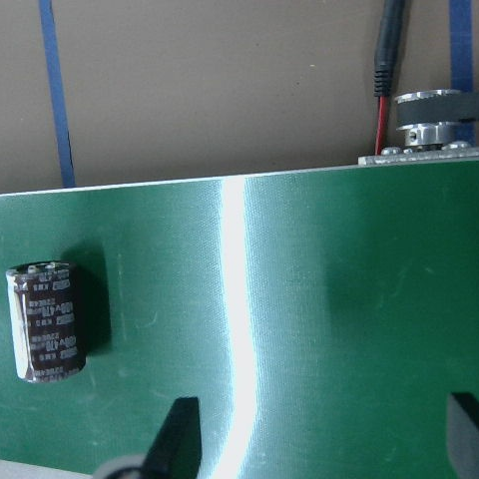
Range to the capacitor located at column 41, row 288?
206 millimeters
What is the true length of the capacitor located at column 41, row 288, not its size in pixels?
56 millimeters
